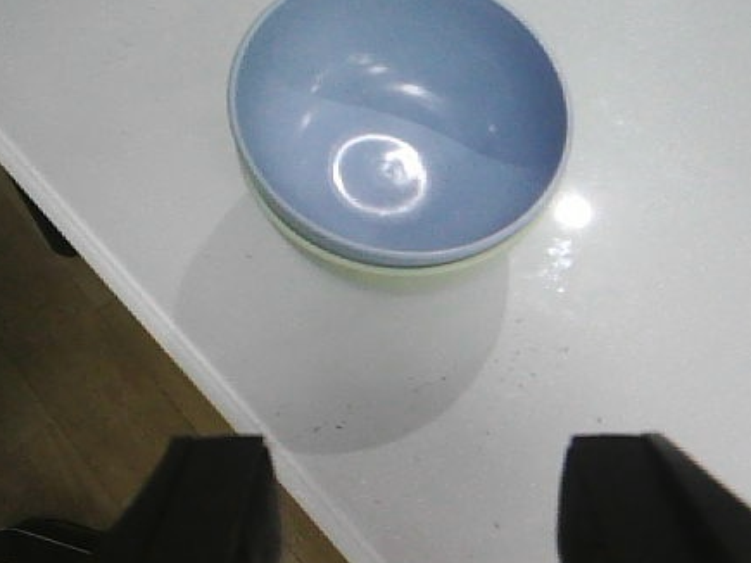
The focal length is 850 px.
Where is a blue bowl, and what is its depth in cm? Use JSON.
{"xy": [397, 109], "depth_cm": 38.8}
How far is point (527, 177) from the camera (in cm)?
35.2
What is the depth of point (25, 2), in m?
0.44
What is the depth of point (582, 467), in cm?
10.3
